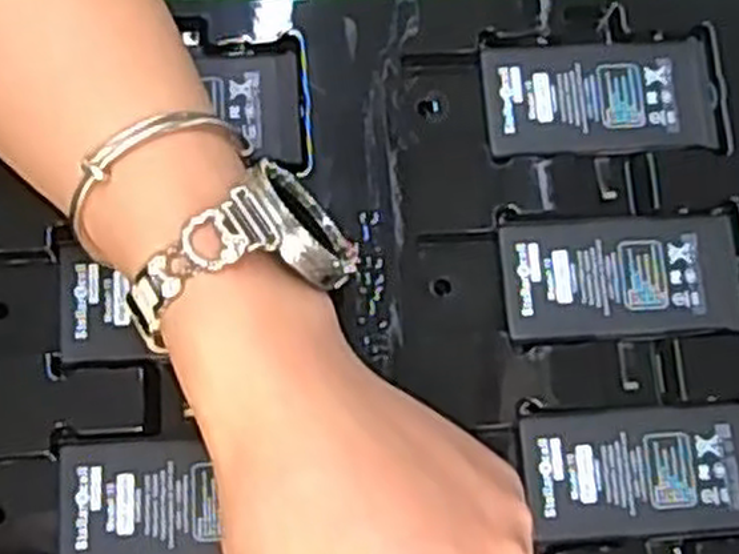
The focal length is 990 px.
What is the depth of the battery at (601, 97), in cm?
37.3
